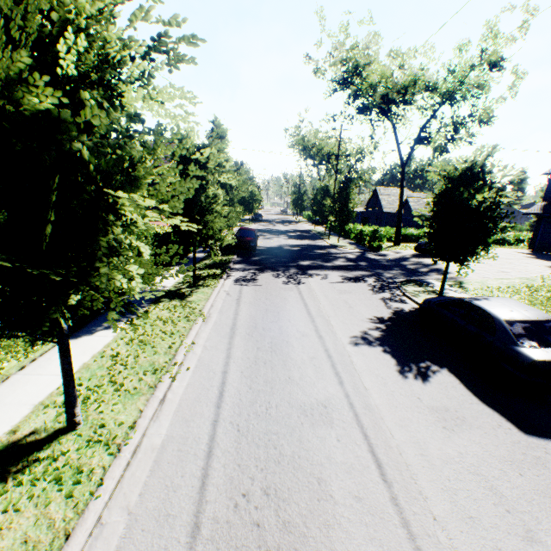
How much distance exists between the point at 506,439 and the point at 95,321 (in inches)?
412

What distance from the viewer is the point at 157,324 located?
27.6ft

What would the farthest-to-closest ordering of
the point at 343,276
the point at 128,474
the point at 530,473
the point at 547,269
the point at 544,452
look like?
the point at 547,269, the point at 343,276, the point at 544,452, the point at 530,473, the point at 128,474

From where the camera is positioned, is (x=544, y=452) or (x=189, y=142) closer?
(x=544, y=452)

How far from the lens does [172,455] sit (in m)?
4.37

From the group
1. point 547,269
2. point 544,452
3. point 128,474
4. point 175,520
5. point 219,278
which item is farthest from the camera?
point 547,269

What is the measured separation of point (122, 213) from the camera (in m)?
2.99

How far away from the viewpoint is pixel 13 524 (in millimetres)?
3254

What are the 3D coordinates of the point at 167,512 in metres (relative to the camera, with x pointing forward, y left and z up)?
(3.58, 1.40, -3.08)

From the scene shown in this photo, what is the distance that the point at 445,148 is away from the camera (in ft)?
87.2

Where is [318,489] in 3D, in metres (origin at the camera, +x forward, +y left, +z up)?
(3.98, -0.63, -3.09)

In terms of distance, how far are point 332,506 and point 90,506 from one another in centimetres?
314

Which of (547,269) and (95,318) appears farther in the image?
(547,269)

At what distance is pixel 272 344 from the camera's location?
26.0 feet

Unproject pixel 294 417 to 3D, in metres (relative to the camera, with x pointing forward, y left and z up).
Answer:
(5.27, -0.37, -2.73)

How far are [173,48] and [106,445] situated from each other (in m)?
5.91

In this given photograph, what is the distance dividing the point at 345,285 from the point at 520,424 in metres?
9.24

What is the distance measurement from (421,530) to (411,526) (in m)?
0.12

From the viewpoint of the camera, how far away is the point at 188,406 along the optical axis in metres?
5.41

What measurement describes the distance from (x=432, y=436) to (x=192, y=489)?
13.8 feet

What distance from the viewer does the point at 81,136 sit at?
260 cm

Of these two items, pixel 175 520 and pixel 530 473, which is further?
pixel 530 473

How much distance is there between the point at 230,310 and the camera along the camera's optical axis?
10.2m
